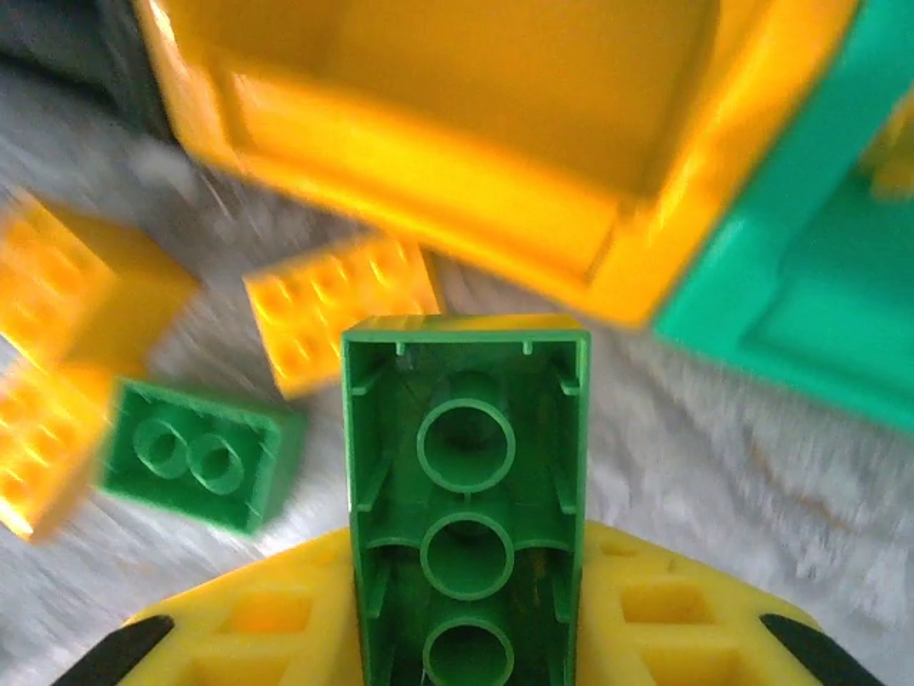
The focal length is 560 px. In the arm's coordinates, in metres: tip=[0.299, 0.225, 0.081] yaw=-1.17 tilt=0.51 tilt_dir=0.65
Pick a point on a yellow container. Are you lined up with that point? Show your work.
Yellow container: at (429, 143)
Spot straight below the gripper: (465, 555)
Offset right in the picture ~ -0.008 m
Offset up in the picture ~ 0.078 m
Picture right, in the arm's axes = (cos(yaw), sin(yaw)) = (cos(-1.17), sin(-1.17)) = (0.390, -0.921)
Picture up, in the arm's axes = (-sin(yaw), cos(yaw)) = (0.921, 0.390)
Move = offset right * picture right + offset up * picture up = -0.008 * (0.390, -0.921) + 0.078 * (0.921, 0.390) = (0.069, 0.038) m
Goal = tip + move = (0.299, 0.225) + (0.069, 0.038) = (0.368, 0.263) m
Distance to move = sqrt(0.069**2 + 0.038**2) = 0.079 m
Lined up (within 0.02 m)? 0.079 >= 0.02, so no
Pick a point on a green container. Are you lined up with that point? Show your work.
Green container: at (800, 272)
Spot straight below the gripper: (465, 555)
Offset right in the picture ~ 0.062 m
Offset up in the picture ~ 0.047 m
Picture right, in the arm's axes = (cos(yaw), sin(yaw)) = (cos(-1.17), sin(-1.17)) = (0.390, -0.921)
Picture up, in the arm's axes = (-sin(yaw), cos(yaw)) = (0.921, 0.390)
Move = offset right * picture right + offset up * picture up = 0.062 * (0.390, -0.921) + 0.047 * (0.921, 0.390) = (0.067, -0.039) m
Goal = tip + move = (0.299, 0.225) + (0.067, -0.039) = (0.366, 0.186) m
Distance to move = sqrt(0.067**2 + (-0.039)**2) = 0.078 m
Lined up (within 0.02 m)? 0.078 >= 0.02, so no
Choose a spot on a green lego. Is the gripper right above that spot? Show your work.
Green lego: at (466, 472)
Spot straight below the gripper: (465, 555)
Offset right in the picture ~ 0.003 m
Offset up in the picture ~ 0.017 m
Picture right, in the arm's axes = (cos(yaw), sin(yaw)) = (cos(-1.17), sin(-1.17)) = (0.390, -0.921)
Picture up, in the arm's axes = (-sin(yaw), cos(yaw)) = (0.921, 0.390)
Move = offset right * picture right + offset up * picture up = 0.003 * (0.390, -0.921) + 0.017 * (0.921, 0.390) = (0.017, 0.004) m
Goal = tip + move = (0.299, 0.225) + (0.017, 0.004) = (0.316, 0.229) m
Distance to move = sqrt(0.017**2 + 0.004**2) = 0.017 m
Lined up (within 0.02 m)? 0.017 < 0.02, so yes
